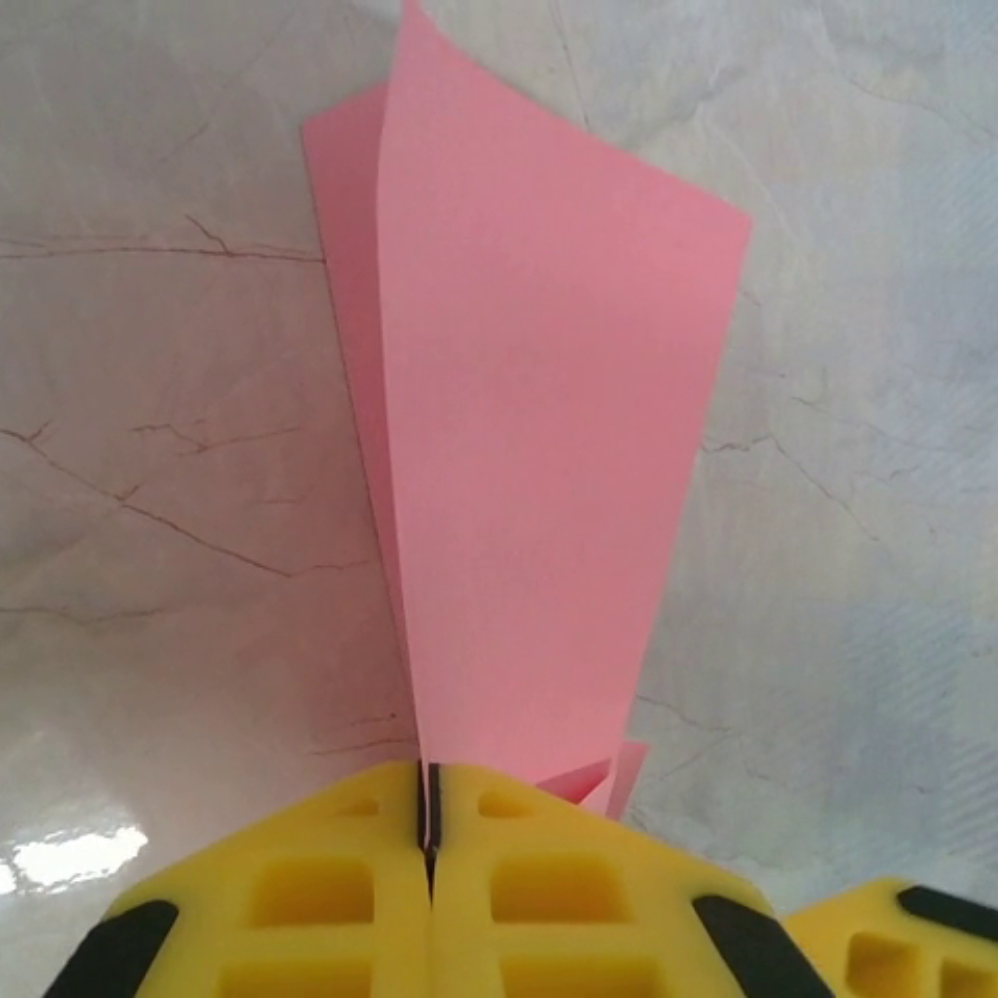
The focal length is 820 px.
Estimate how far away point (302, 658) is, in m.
0.137
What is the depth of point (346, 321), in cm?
13.6
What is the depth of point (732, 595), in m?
0.227
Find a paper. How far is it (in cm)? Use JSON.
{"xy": [531, 281], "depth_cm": 16.7}
